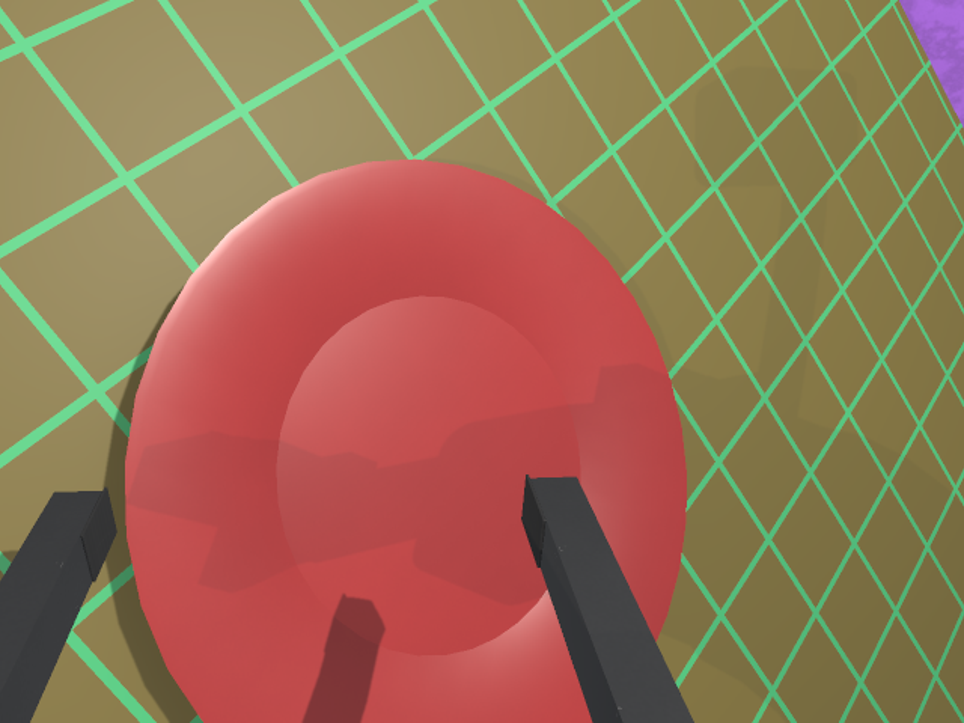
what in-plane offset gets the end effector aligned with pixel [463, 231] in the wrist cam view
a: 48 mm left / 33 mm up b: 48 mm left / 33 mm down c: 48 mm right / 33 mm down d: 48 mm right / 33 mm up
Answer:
d
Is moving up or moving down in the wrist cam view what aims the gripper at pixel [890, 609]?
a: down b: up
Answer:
a
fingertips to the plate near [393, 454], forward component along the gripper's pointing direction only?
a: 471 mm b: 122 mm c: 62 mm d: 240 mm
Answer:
c
